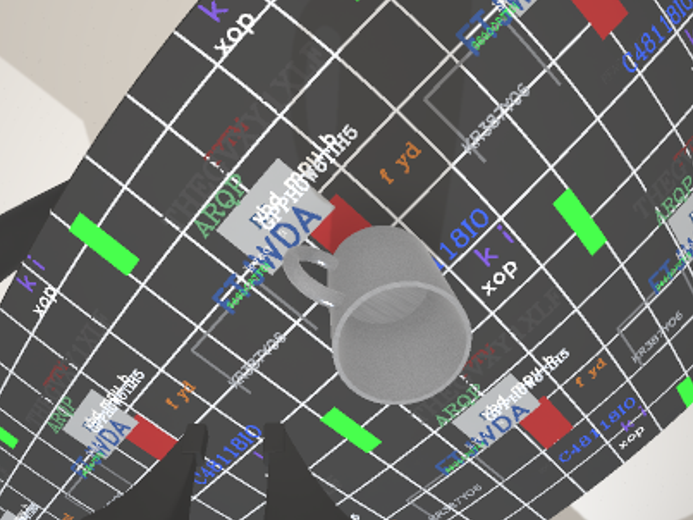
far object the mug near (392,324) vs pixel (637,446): Pixel (637,446).
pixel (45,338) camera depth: 14.4 inches.
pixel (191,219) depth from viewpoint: 13.5 inches.
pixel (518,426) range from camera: 16.7 inches.
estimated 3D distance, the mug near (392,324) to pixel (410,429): 4.4 inches.
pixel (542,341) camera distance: 15.5 inches.
